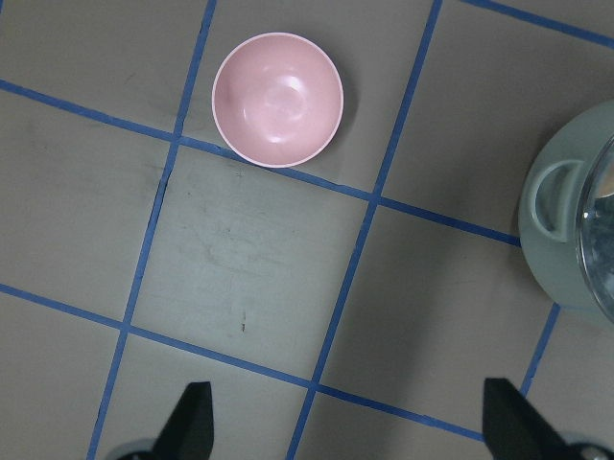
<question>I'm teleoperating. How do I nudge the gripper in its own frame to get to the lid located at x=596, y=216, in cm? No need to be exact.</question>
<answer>Right: 24 centimeters; up: 5 centimeters; forward: 24 centimeters</answer>
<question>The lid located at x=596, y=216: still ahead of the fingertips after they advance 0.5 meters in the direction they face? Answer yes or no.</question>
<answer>No</answer>
